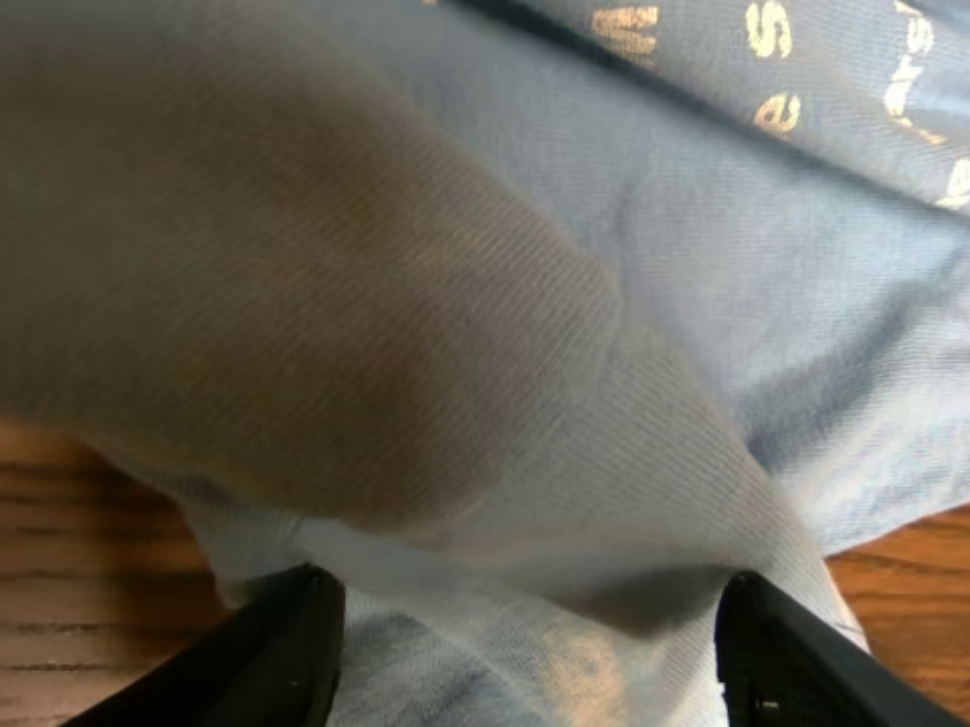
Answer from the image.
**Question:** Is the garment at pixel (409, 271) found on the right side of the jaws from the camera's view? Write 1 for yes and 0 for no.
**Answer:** 0

